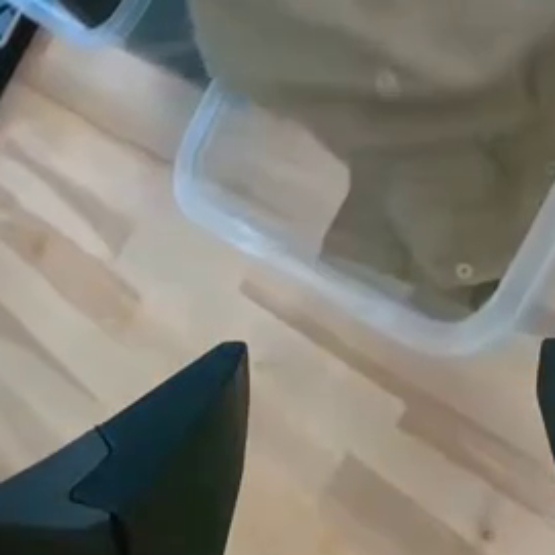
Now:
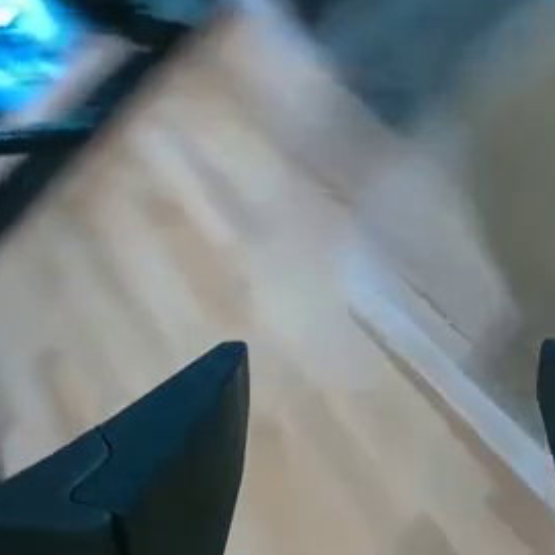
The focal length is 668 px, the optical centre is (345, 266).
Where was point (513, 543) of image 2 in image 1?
[432, 457]
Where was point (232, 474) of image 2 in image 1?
on the gripper
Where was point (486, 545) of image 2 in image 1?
[410, 467]
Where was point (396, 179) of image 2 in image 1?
[247, 146]
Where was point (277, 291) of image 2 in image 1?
[163, 288]
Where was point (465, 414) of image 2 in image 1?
[363, 351]
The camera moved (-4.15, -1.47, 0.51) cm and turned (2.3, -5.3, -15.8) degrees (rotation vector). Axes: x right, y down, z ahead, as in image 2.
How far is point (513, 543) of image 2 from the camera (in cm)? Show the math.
Match in image 1: (432, 457)
Lens distortion: small
Corrected for the turn = (432, 457) rotated by (-2.3, 5.3, 15.8) degrees = (436, 514)
Shift in x = 436 - 513 = -77 px
Pixels from centre = 436 - 345 = 91 px
Depth = (focal length · move right - pixels from centre · move ahead) / shift = (668 · (-4.15) - 91 · 0.51) / (-77) = (-2772.2 - 46.41) / (-77) = -2818.61 / (-77) = 36.6 cm
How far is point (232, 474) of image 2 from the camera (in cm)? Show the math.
Match in image 1: it moves with the camera, so can't triangulate
Estimated depth ≈ 9.3 cm
